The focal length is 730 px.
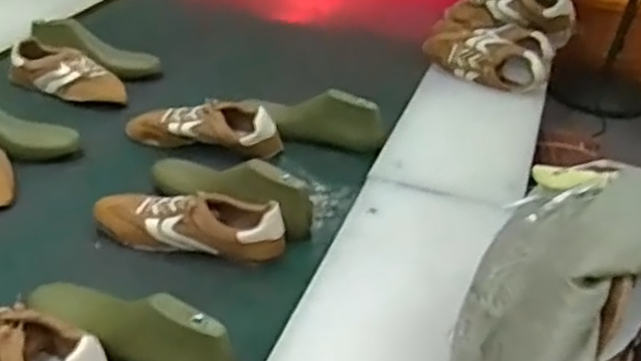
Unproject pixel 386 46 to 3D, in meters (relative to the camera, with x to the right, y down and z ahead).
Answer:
(0.135, -0.276, 1.505)

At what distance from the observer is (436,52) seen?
4.996 feet

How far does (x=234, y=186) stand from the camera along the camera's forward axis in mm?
1086

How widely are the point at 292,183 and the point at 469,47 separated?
62.4 centimetres

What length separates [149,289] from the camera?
1.025m

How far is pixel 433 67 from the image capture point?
153.9 cm

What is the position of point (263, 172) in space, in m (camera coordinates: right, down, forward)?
(-0.083, -0.012, 1.067)

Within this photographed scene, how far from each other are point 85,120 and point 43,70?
14.0 centimetres

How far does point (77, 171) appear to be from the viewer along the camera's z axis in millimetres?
1214

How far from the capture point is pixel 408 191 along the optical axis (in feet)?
3.654

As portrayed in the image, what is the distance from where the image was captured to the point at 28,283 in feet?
3.245

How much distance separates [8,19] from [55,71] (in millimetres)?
313

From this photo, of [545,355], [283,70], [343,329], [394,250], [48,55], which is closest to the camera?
[545,355]

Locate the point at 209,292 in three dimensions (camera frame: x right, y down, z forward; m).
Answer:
(-0.155, 0.157, 1.017)

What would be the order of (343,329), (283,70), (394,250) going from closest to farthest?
(343,329) < (394,250) < (283,70)

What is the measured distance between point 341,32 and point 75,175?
2.112 feet

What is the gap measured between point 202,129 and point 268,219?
0.311 metres

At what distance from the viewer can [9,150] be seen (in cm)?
119.1

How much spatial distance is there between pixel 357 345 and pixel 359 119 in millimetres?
529

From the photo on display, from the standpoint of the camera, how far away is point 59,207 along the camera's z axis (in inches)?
44.43

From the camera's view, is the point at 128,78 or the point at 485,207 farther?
the point at 128,78

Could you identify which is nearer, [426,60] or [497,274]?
[497,274]

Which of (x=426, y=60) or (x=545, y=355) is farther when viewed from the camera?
(x=426, y=60)
